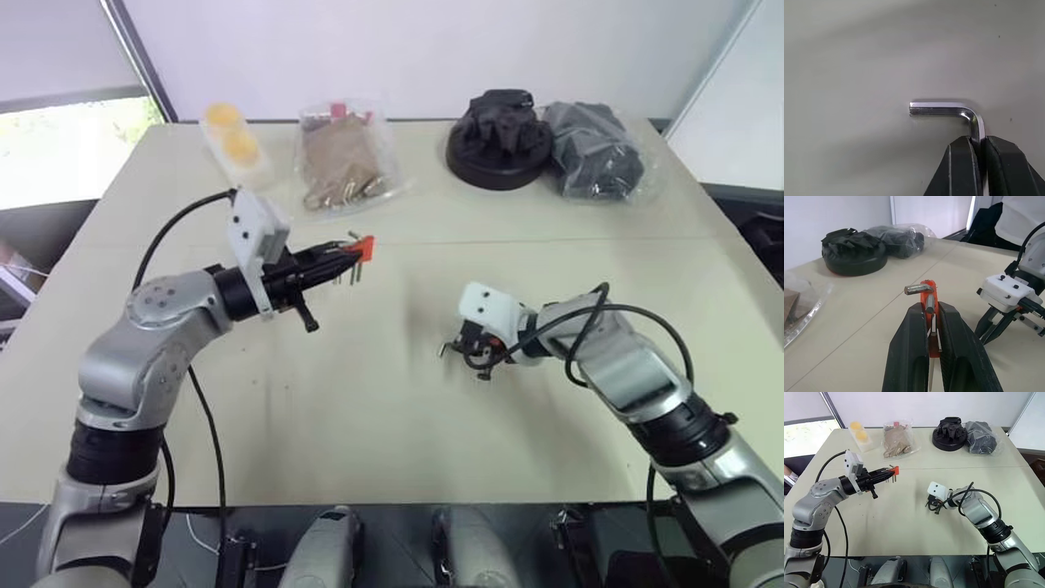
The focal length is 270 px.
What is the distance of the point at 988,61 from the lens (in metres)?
0.104

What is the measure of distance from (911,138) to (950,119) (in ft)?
0.056

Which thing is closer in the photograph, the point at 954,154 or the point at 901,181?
the point at 954,154

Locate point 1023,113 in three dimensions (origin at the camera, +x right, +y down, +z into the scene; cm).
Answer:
(4.0, 0.6, 9.7)

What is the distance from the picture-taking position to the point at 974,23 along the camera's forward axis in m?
0.108

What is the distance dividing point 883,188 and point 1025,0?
3.64 inches

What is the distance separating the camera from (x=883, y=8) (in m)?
0.116

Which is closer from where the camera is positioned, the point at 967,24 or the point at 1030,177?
the point at 1030,177

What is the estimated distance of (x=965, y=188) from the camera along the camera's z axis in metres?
0.062

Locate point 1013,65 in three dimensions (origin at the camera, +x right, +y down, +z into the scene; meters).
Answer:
(0.038, -0.012, 0.102)

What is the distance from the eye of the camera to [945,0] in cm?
11.2

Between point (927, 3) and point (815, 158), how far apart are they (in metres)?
0.076

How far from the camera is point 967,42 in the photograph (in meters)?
0.107

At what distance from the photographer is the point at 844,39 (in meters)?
0.117

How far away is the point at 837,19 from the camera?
11.8 cm

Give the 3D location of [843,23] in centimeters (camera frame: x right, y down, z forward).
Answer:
(-2.9, -3.0, 11.7)

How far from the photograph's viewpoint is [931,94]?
0.344ft

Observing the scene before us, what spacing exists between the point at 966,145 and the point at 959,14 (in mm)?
56

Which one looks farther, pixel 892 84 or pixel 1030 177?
pixel 892 84

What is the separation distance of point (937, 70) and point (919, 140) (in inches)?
1.10

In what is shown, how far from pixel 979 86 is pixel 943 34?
1.02 inches
